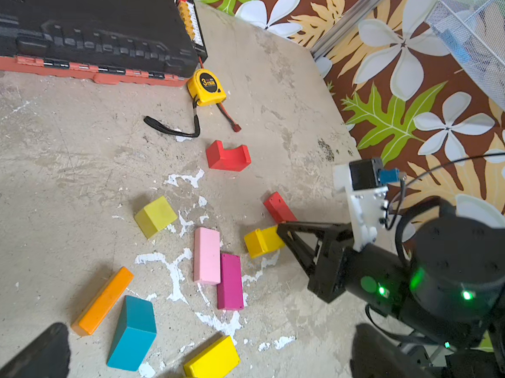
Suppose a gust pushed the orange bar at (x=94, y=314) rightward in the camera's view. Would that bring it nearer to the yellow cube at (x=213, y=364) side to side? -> Yes
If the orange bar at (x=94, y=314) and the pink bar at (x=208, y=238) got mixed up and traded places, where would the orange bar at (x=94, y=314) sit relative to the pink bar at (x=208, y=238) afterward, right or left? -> Right
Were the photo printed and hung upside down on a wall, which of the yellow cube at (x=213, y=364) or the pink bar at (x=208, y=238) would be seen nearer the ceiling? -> The yellow cube
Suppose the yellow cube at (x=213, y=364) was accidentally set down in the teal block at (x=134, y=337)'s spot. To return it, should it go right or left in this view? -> Right
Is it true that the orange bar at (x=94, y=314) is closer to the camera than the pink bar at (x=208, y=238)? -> Yes
